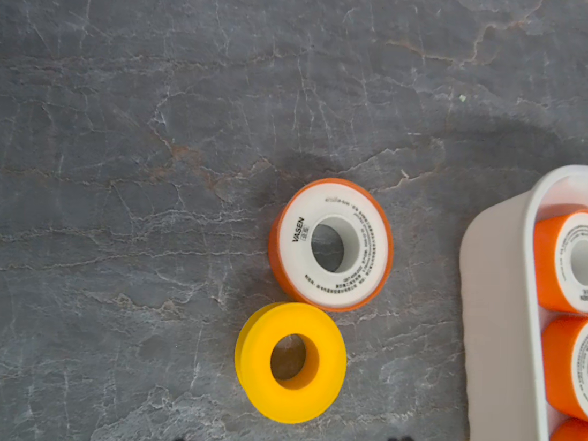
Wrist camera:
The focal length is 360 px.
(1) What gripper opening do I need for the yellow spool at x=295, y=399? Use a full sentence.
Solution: The real width of the yellow spool at x=295, y=399 is roughly 6.0 centimetres.
